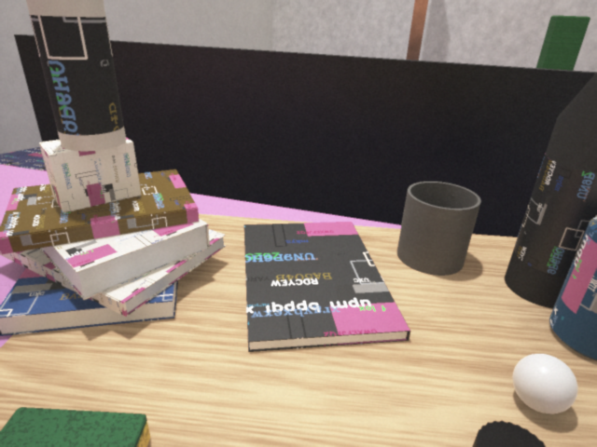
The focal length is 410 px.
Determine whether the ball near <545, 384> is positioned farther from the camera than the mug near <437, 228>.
Nope
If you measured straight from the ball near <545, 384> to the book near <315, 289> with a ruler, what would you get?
About 8.3 in.
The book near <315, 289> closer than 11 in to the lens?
Nope
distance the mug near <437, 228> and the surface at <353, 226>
Somewhere around 5.0 in.
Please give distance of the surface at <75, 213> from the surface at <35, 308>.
Straight line: 3.7 in.
